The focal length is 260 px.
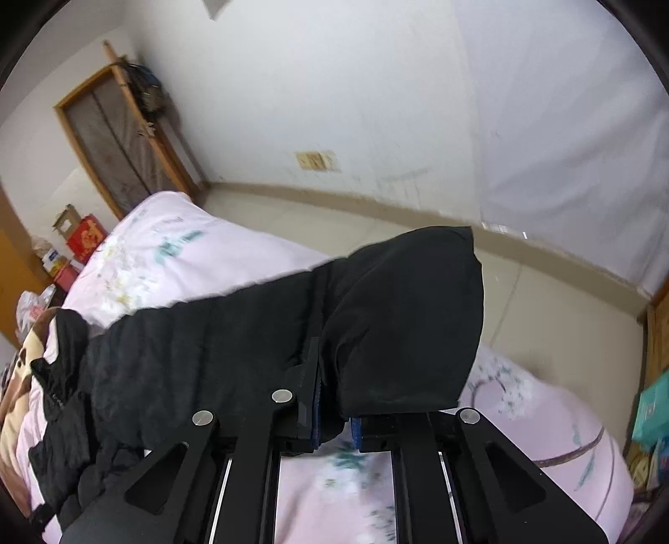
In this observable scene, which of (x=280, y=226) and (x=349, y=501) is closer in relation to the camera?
(x=349, y=501)

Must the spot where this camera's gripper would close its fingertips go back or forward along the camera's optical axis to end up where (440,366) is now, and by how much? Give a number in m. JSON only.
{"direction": "back", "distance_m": 0.061}

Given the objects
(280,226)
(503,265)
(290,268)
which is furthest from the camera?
(280,226)

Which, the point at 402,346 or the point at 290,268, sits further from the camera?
the point at 290,268

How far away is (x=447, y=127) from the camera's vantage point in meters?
0.591

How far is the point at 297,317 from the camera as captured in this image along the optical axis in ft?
0.619

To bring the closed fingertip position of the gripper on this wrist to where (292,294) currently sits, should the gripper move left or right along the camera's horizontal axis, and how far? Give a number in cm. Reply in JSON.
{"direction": "left", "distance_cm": 3.1}

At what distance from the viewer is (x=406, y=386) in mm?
68

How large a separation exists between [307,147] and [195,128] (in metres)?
1.275

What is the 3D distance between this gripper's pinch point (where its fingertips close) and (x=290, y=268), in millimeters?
151

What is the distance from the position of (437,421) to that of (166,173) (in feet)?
10.645

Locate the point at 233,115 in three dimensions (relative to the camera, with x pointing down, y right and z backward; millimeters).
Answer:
(-937, -557, -1179)

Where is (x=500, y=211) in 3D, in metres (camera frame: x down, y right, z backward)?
(-0.216, 0.533, -0.665)

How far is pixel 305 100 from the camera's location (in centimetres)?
83.2

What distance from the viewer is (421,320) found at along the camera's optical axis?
0.075 meters

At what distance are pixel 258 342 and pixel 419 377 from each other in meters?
0.146

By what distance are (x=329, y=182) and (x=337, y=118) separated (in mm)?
366

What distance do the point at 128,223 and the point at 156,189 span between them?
2037mm

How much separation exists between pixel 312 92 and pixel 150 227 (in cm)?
73.1

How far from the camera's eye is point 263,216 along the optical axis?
1.461 m

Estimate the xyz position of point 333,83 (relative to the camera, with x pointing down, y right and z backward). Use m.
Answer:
(-0.673, 0.006, -0.697)

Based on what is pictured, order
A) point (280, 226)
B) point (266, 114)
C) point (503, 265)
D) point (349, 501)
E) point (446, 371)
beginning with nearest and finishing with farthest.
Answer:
point (446, 371), point (349, 501), point (503, 265), point (266, 114), point (280, 226)

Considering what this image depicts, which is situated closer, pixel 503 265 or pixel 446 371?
pixel 446 371

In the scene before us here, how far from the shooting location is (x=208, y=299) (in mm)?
234

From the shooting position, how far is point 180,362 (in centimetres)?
19.6

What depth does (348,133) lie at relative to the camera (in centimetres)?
85.3

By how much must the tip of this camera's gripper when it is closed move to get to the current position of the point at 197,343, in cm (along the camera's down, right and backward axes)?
(2.0, -12.1, -7.6)
